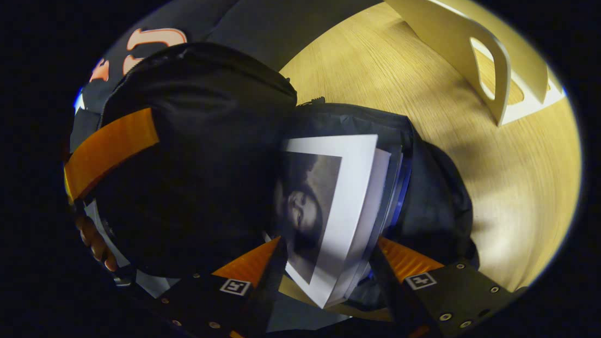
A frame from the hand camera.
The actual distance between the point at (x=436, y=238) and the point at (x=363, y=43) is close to 0.40 m.
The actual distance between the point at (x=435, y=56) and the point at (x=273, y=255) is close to 0.32 m.
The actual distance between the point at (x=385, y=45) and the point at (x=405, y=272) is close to 0.36 m.
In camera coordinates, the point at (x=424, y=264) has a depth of 0.06 m.
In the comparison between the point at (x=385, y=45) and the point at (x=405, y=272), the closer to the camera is the point at (x=405, y=272).
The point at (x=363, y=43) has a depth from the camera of 0.26 m.
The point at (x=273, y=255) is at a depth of 0.11 m.
